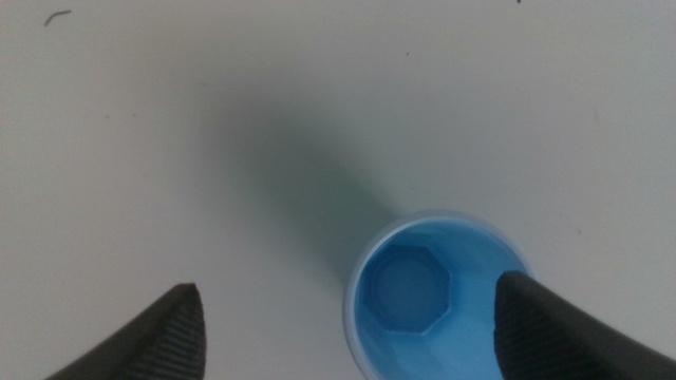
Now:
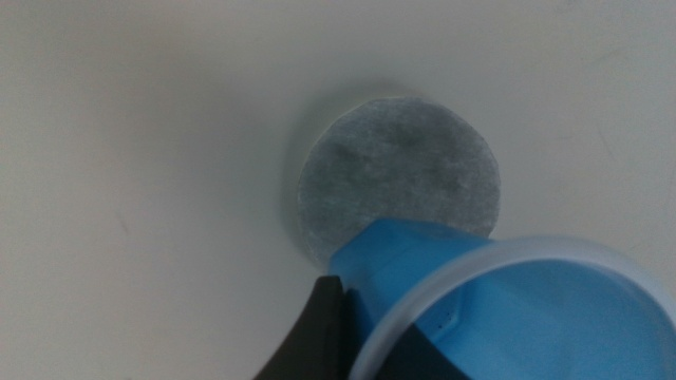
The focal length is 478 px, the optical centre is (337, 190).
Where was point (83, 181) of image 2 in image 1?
[557, 81]
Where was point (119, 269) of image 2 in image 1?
[569, 150]
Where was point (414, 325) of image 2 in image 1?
on the gripper
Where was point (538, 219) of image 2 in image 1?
out of view
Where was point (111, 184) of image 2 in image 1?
[574, 88]
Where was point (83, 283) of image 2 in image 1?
[543, 153]
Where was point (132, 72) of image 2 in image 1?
[599, 17]
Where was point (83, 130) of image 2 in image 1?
[563, 48]
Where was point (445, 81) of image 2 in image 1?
out of view
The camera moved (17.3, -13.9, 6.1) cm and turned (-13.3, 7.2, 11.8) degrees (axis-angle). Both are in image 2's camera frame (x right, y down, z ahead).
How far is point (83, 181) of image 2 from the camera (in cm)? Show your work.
Same point in image 1: (557, 81)
Lens distortion: small
Corrected for the turn = (557, 81) rotated by (13.3, -7.2, -11.8) degrees = (466, -76)
Shift in x = 466 - 83 = 383 px
Pixels from centre = 466 - 337 = 129 px
Depth = (focal length * move right - pixels from centre * move ahead) / shift = (478 * 17.3 - 129 * 6.1) / 383 = (8269.4 - 786.9) / 383 = 7482.5 / 383 = 19.5 cm
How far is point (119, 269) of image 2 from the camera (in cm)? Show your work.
Same point in image 1: (569, 150)
Lens distortion: small
Corrected for the turn = (569, 150) rotated by (13.3, -7.2, -11.8) degrees = (485, -2)
Shift in x = 485 - 119 = 366 px
Pixels from centre = 485 - 337 = 148 px
Depth = (focal length * move right - pixels from centre * move ahead) / shift = (478 * 17.3 - 148 * 6.1) / 366 = (8269.4 - 902.8) / 366 = 7366.6 / 366 = 20.1 cm
